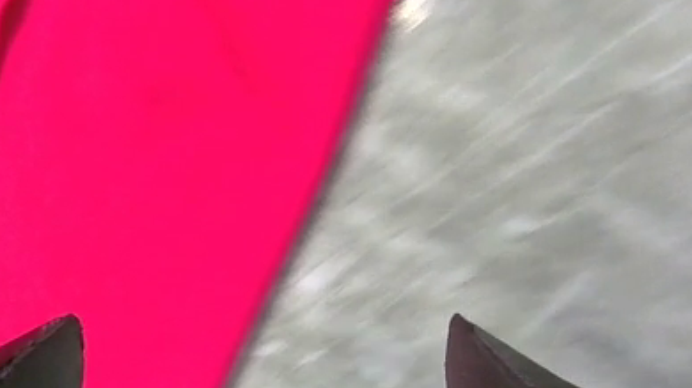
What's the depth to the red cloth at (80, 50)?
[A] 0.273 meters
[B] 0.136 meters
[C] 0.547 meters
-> A
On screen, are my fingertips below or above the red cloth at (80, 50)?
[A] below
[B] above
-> A
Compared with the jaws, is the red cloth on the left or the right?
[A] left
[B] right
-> A
